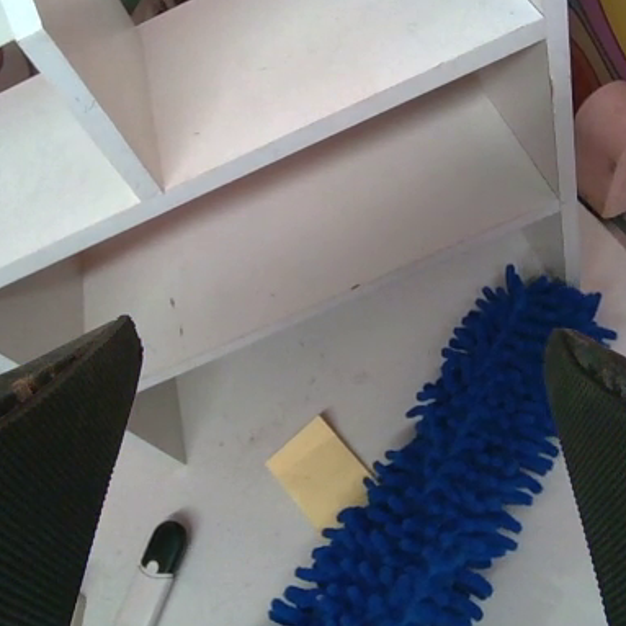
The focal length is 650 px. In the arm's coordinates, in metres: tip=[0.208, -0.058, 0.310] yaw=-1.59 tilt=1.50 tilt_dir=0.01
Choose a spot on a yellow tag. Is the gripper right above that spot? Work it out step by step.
Yellow tag: pixel (322, 476)
Where the gripper would land: (505, 577)
Offset right in the image ≈ -0.117 m
Offset up in the image ≈ 0.069 m
Image right, in the arm's axes = (cos(yaw), sin(yaw)) = (cos(-1.59), sin(-1.59)) = (-0.019, -1.000)
Image up, in the arm's axes = (-sin(yaw), cos(yaw)) = (1.000, -0.019)
Move = offset right * image right + offset up * image up = -0.117 * (-0.019, -1.000) + 0.069 * (1.000, -0.019) = (0.071, 0.116) m
New position = tip + move = (0.208, -0.058) + (0.071, 0.116) = (0.279, 0.058) m
Length of the move = sqrt(0.071^2 + 0.116^2) = 0.136 m
Lined up (within 0.02 m)? 0.136 >= 0.02, so no
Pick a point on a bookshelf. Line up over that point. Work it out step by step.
Bookshelf: pixel (213, 170)
Where the gripper would land: (505, 577)
Offset right in the image ≈ -0.081 m
Offset up in the image ≈ 0.127 m
Image right, in the arm's axes = (cos(yaw), sin(yaw)) = (cos(-1.59), sin(-1.59)) = (-0.019, -1.000)
Image up, in the arm's axes = (-sin(yaw), cos(yaw)) = (1.000, -0.019)
Move = offset right * image right + offset up * image up = -0.081 * (-0.019, -1.000) + 0.127 * (1.000, -0.019) = (0.129, 0.079) m
New position = tip + move = (0.208, -0.058) + (0.129, 0.079) = (0.337, 0.021) m
Length of the move = sqrt(0.129^2 + 0.079^2) = 0.151 m
Lined up before the move (within 0.02 m)? 0.151 >= 0.02, so no
